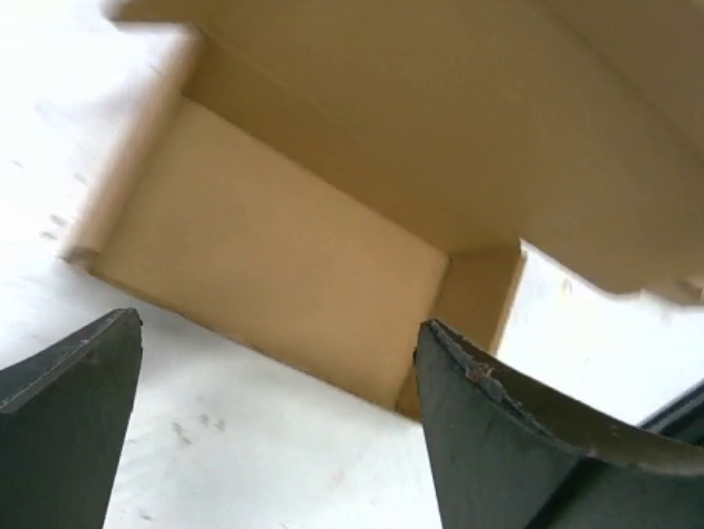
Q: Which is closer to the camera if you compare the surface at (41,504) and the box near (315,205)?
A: The surface at (41,504)
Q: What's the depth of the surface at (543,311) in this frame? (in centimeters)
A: 37cm
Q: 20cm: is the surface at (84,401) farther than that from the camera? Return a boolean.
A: False
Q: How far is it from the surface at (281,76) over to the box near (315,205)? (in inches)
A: 3in
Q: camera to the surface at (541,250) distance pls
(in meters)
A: 0.29m
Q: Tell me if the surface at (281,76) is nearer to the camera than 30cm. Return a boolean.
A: True
